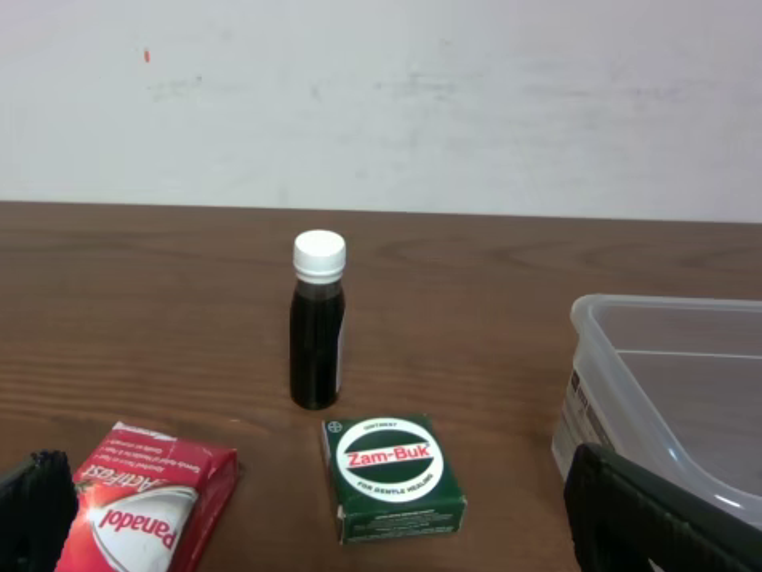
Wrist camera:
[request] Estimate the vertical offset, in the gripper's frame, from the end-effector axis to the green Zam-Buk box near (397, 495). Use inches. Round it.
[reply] down 5
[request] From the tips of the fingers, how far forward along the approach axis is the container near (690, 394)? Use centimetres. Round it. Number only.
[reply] 17
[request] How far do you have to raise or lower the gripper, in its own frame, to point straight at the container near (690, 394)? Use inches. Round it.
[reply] down 4
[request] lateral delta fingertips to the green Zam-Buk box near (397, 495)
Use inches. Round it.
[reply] right 2
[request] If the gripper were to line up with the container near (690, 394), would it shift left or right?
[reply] right
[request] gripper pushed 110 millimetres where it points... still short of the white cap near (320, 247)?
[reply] Yep.
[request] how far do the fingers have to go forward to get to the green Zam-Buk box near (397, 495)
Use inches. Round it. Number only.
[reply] 5
